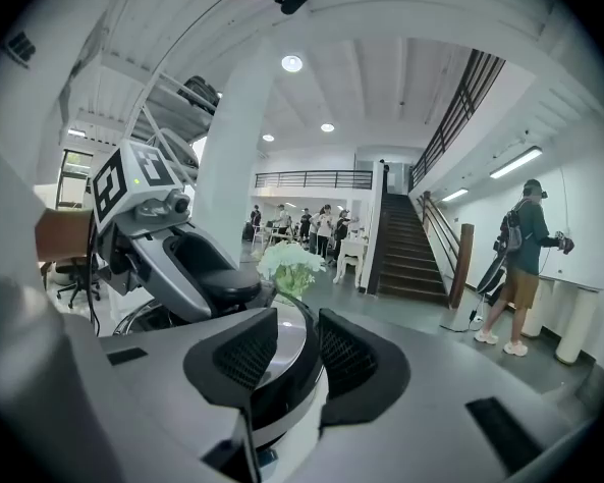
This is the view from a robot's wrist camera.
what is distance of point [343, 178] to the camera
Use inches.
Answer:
It's about 251.6 in away.
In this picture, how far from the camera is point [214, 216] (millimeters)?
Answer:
It's roughly 781 mm from the lens.
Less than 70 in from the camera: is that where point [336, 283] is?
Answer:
No
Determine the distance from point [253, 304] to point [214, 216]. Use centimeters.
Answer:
Approximately 80.4 cm.
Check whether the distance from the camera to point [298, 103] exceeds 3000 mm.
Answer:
Yes
